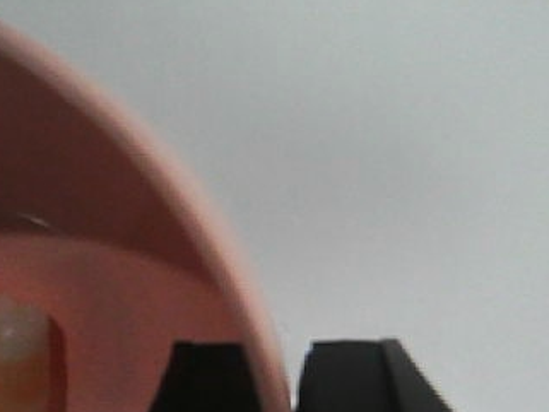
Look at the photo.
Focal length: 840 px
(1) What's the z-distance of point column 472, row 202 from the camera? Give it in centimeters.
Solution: Approximately 21.0 centimeters.
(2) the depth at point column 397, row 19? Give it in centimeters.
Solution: Depth: 20.7 centimeters.
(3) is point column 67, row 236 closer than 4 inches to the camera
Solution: no
